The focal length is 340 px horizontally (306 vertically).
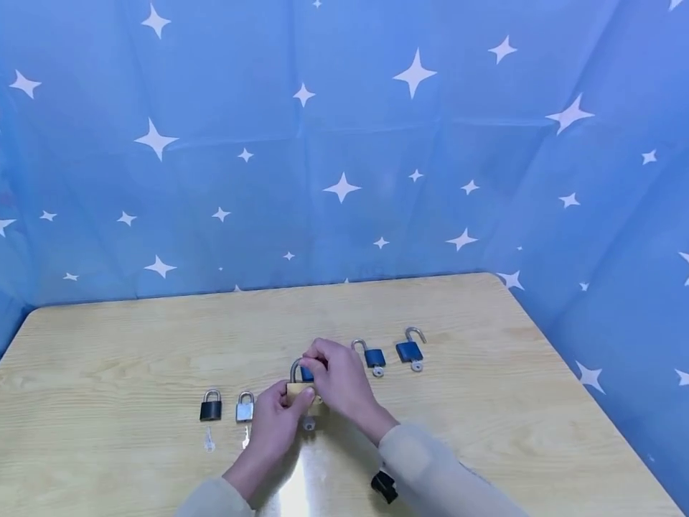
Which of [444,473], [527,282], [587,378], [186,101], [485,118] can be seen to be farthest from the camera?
[527,282]

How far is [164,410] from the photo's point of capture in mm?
495

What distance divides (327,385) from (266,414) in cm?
8.8

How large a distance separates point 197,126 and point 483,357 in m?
0.62

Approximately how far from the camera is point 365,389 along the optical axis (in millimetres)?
441

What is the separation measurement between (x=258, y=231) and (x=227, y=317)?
0.20 m

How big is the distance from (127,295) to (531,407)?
750mm

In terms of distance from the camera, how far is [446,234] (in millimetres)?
710

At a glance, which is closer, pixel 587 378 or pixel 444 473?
pixel 444 473

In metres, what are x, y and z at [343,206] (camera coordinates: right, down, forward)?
(-0.004, -0.104, 0.617)

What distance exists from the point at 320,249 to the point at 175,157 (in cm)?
32.1

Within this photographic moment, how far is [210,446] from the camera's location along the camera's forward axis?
46.7 cm

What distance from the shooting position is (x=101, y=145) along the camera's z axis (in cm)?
43.1

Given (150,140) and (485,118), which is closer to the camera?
(150,140)

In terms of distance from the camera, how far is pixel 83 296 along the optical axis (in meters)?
0.62

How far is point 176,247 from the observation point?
23.35 inches

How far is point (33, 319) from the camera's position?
1.923 feet

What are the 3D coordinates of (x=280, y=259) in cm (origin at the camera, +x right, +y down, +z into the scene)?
(-12.7, 0.2, 66.5)

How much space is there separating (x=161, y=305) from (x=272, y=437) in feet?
1.36

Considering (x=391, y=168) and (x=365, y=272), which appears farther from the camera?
(x=365, y=272)

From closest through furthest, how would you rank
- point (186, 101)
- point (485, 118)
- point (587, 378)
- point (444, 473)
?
point (444, 473) → point (186, 101) → point (485, 118) → point (587, 378)

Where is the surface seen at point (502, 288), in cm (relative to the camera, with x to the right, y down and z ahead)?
(32.6, 7.1, 76.7)

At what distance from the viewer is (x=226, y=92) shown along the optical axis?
43.8 cm
